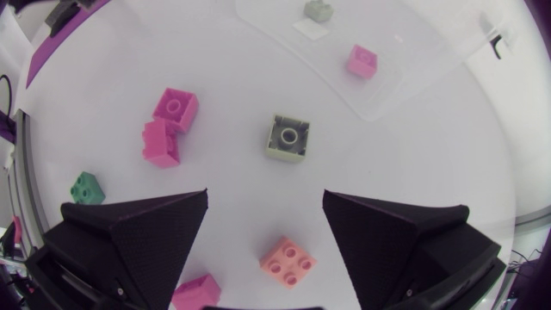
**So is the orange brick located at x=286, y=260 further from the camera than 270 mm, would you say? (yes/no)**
No.

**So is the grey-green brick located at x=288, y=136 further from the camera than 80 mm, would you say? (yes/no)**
Yes.

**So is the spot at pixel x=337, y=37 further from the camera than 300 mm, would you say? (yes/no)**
No.

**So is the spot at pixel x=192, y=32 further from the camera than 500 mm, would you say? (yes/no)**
No.

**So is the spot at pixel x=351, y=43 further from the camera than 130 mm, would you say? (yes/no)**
Yes.

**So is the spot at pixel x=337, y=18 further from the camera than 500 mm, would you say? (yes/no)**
No.

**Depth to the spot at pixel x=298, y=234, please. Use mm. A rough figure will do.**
150

